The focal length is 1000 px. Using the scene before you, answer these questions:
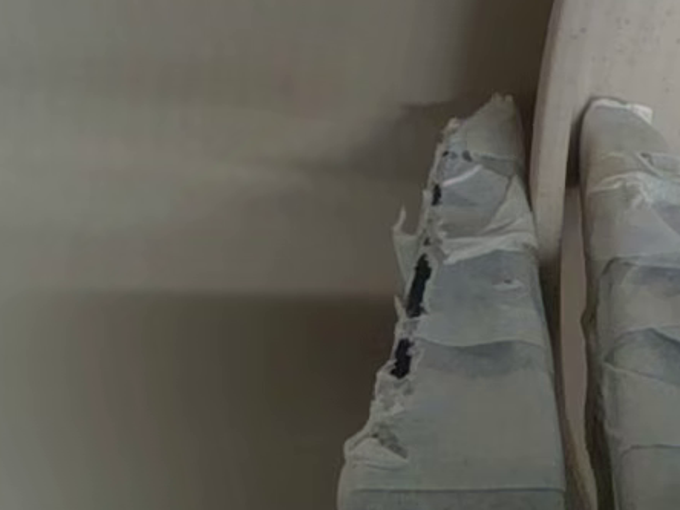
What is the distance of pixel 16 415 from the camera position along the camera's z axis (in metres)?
0.14

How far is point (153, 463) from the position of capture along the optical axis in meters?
0.15

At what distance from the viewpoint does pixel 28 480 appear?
0.15 meters

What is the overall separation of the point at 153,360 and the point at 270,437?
22 millimetres

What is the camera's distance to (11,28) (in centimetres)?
11.9

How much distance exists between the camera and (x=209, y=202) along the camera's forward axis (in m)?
0.13

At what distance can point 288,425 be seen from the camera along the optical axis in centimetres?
15.2

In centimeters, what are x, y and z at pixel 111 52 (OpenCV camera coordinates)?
(-2.7, -2.4, 12.3)

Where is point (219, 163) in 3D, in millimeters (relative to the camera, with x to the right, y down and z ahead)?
(-15, -12, 132)

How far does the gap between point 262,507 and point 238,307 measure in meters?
0.04

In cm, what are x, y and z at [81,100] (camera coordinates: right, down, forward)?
(-3.1, -1.9, 12.5)

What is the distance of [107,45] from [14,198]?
23 millimetres

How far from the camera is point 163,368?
0.14 metres

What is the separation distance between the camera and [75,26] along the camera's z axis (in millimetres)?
120

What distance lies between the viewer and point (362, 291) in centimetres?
14.6

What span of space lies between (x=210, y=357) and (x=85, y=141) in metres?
0.04
